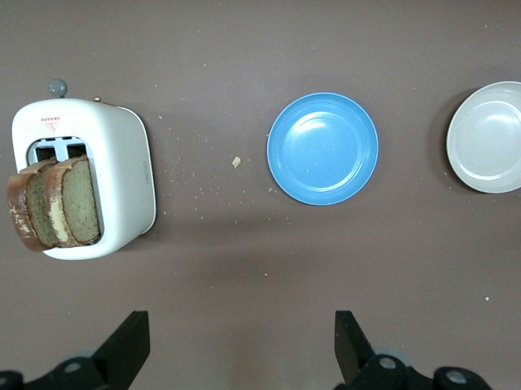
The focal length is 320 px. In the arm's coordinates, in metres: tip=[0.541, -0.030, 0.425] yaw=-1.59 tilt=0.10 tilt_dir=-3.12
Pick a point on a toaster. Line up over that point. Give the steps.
Toaster: pixel (62, 129)
Where the gripper would land: (256, 187)
Offset right in the image ~ -0.251 m
Offset up in the image ~ 0.108 m
Image right, in the arm's axes = (cos(yaw), sin(yaw)) = (cos(-1.59), sin(-1.59)) = (-0.019, -1.000)
Image up, in the arm's axes = (-sin(yaw), cos(yaw)) = (1.000, -0.019)
Move = offset right * image right + offset up * image up = -0.251 * (-0.019, -1.000) + 0.108 * (1.000, -0.019) = (0.113, 0.249) m
Goal = tip + move = (0.541, -0.030) + (0.113, 0.249) = (0.654, 0.219) m
Length of the move = sqrt(0.113**2 + 0.249**2) = 0.273 m
Lined up before the move (within 0.02 m)? 0.273 >= 0.02, so no
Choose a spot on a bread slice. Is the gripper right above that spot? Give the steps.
Bread slice: pixel (26, 198)
Where the gripper would land: (256, 187)
Offset right in the image ~ -0.260 m
Offset up in the image ~ 0.029 m (as if seen from straight overhead; perspective puts the point's pixel below the landing spot)
Image right, in the arm's axes = (cos(yaw), sin(yaw)) = (cos(-1.59), sin(-1.59)) = (-0.019, -1.000)
Image up, in the arm's axes = (-sin(yaw), cos(yaw)) = (1.000, -0.019)
Move = offset right * image right + offset up * image up = -0.260 * (-0.019, -1.000) + 0.029 * (1.000, -0.019) = (0.034, 0.259) m
Goal = tip + move = (0.541, -0.030) + (0.034, 0.259) = (0.575, 0.229) m
Length of the move = sqrt(0.034**2 + 0.259**2) = 0.261 m
Lined up (within 0.02 m)? 0.261 >= 0.02, so no
